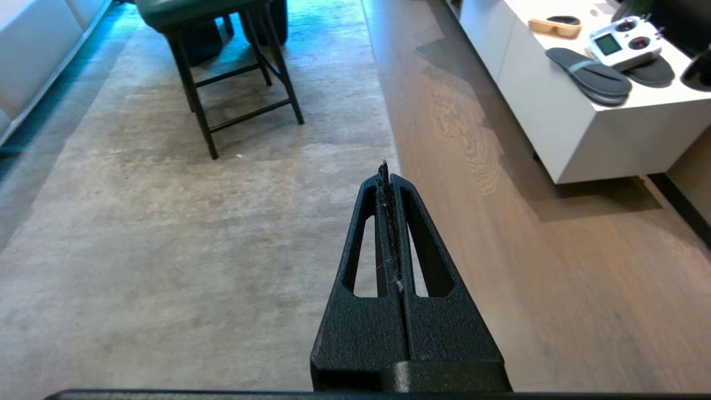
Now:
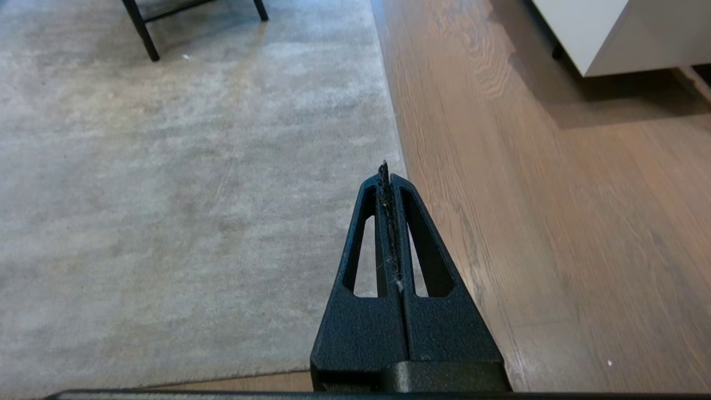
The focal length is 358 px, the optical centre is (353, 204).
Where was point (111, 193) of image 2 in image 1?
[188, 274]
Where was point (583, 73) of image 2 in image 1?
[555, 181]
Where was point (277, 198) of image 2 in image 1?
[321, 280]
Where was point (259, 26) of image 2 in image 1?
[297, 129]
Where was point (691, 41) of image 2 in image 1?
[632, 162]
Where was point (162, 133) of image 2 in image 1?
[225, 223]
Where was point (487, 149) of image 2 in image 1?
[484, 239]
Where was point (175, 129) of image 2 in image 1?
[235, 219]
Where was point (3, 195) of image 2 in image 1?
[103, 275]
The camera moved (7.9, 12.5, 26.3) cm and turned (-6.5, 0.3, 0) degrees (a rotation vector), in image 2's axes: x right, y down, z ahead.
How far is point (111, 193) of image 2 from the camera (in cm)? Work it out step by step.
In image 1: (188, 274)
Lens distortion: small
Corrected for the turn = (188, 274) rotated by (6.5, -0.3, 0) degrees = (188, 233)
Disparity in x = 188 - 111 = 77 px
Pixels from centre = 188 - 353 = -165 px
Depth = (focal length * move right - pixels from centre * move ahead) / disparity = (358 * 7.9 - (-165) * 26.3) / 77 = (2828.2 - (-4339.5)) / 77 = 7167.7 / 77 = 93.1 cm
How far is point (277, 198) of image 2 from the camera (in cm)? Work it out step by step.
In image 1: (321, 280)
Lens distortion: small
Corrected for the turn = (321, 280) rotated by (6.5, -0.3, 0) degrees = (320, 238)
Disparity in x = 320 - 277 = 43 px
Pixels from centre = 320 - 353 = -33 px
Depth = (focal length * move right - pixels from centre * move ahead) / disparity = (358 * 7.9 - (-33) * 26.3) / 43 = (2828.2 - (-867.9)) / 43 = 3696.1 / 43 = 86.0 cm
